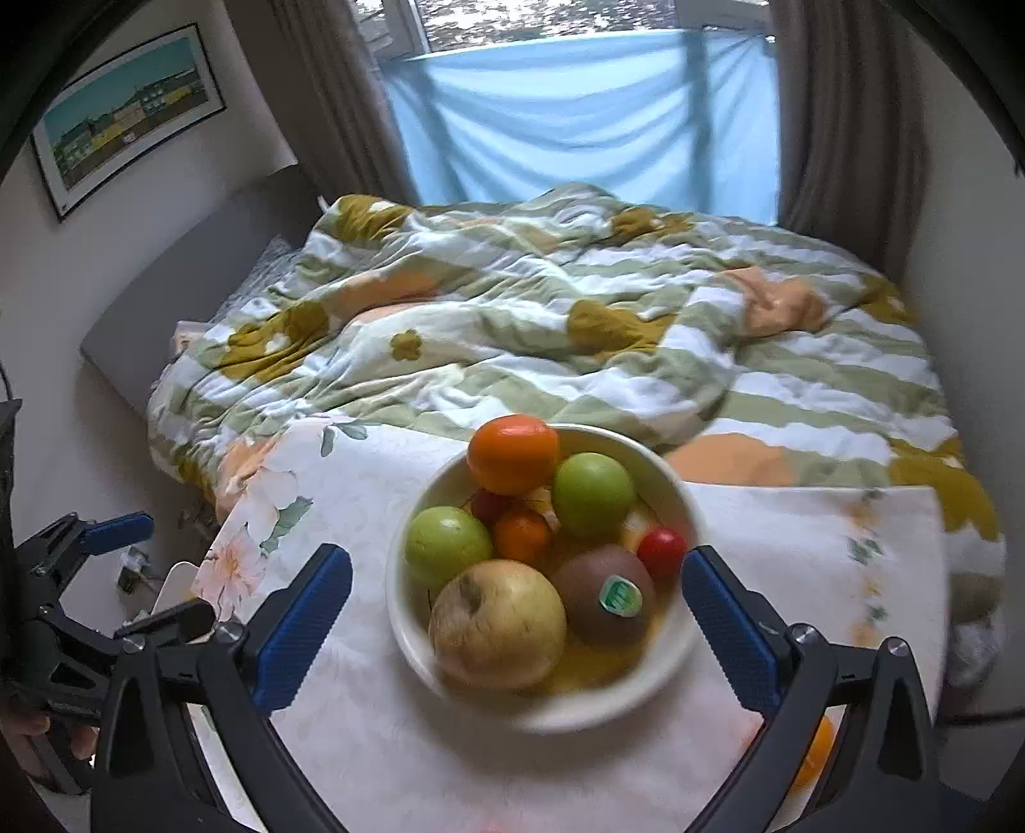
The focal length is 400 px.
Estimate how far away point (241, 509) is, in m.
0.34
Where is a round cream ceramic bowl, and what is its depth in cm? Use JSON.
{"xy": [532, 712], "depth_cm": 17.3}
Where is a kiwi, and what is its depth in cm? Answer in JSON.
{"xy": [606, 614], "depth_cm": 18.4}
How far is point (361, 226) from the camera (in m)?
0.88
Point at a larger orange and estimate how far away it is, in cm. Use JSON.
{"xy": [514, 452], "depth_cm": 23.3}
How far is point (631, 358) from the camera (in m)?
0.53
